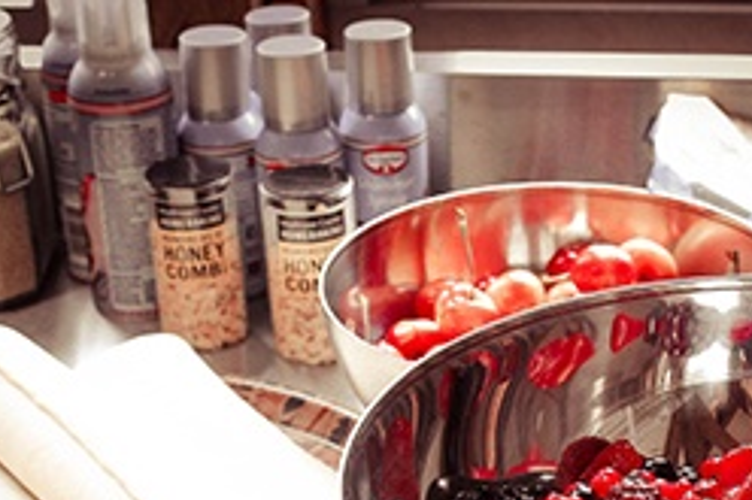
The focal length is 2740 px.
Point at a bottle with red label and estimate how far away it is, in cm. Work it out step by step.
Position in the image: (383, 119)
Edges: (377, 19), (389, 210)
Size in the image = √((389 − 377)² + (210 − 19)²) = 191 px
Real size ≈ 10.9 cm
Depth = focal length × real size / size in the image = 2740 × 10.9 / 191 = 156.4 cm
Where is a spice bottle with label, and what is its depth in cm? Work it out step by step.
Position in the image: (225, 128)
Edges: (204, 25), (259, 295)
Size in the image = √((259 − 204)² + (295 − 25)²) = 276 px
Real size ≈ 15.6 cm
Depth = focal length × real size / size in the image = 2740 × 15.6 / 276 = 154.9 cm
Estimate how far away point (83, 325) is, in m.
1.620
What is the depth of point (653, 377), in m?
1.365
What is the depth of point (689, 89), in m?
1.645
